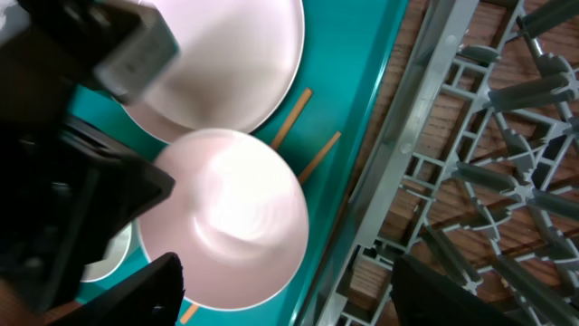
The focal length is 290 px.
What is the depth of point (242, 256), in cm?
23.3
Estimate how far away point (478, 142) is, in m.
0.208
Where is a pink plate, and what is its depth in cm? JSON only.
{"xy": [230, 221], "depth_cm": 23.8}
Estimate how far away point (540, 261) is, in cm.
21.6
